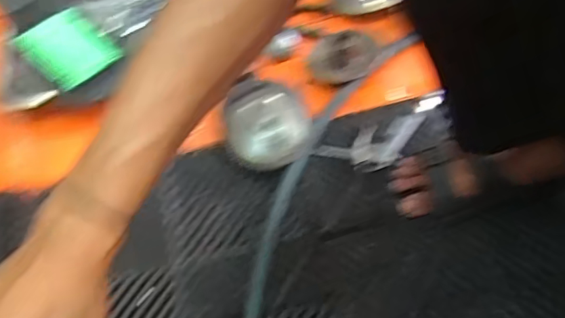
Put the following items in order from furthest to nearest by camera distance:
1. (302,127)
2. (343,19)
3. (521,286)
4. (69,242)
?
(343,19), (302,127), (521,286), (69,242)

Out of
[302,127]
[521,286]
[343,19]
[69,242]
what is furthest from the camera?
[343,19]

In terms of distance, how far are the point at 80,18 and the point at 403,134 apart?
518 millimetres

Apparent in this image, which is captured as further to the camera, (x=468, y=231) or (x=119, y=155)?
(x=468, y=231)

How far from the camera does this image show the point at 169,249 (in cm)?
68.9

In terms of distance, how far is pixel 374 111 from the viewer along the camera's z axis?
765 millimetres

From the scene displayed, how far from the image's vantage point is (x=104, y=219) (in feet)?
1.010

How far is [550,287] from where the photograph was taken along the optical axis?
610 mm

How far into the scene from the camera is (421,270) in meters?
0.639

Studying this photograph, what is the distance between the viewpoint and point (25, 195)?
737mm

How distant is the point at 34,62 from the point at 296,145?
1.324 feet

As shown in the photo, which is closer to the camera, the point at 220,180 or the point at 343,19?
the point at 220,180

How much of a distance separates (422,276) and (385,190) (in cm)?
12.1

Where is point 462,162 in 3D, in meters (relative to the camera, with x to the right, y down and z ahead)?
(0.228, 0.004, 0.658)

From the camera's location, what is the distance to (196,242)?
2.284 ft

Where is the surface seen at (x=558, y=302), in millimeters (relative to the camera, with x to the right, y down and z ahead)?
(320, 166, 601)

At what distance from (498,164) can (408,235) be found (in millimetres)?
140

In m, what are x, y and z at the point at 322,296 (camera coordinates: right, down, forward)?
(0.050, 0.170, 0.641)

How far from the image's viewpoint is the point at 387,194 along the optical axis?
2.249 ft

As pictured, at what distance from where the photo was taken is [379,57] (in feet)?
2.584

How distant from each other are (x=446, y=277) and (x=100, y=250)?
455mm

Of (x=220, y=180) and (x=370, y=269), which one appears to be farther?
(x=220, y=180)

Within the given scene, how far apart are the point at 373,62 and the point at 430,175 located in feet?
0.675
